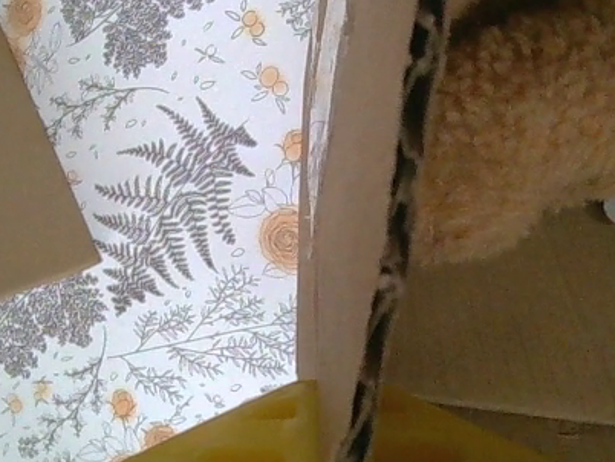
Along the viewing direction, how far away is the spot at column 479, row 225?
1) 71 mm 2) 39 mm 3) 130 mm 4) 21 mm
3
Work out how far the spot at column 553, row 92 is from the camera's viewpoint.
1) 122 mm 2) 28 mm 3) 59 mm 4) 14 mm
1
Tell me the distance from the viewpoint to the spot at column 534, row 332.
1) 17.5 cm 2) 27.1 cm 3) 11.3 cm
1
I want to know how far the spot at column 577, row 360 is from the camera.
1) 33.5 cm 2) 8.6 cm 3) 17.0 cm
3
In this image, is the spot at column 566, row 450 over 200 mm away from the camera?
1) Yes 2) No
2
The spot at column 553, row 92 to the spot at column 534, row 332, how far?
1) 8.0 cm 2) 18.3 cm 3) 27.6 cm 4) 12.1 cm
1
